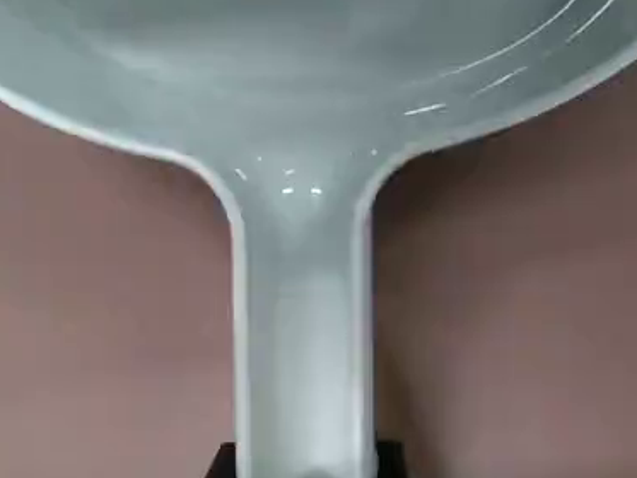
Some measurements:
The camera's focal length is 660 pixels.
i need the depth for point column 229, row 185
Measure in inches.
5.7 in
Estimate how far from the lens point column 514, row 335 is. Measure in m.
0.203 m
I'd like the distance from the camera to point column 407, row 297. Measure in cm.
20.5 cm
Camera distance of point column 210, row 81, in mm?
191 mm
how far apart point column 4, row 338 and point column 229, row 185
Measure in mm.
124 mm
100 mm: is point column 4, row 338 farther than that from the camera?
yes
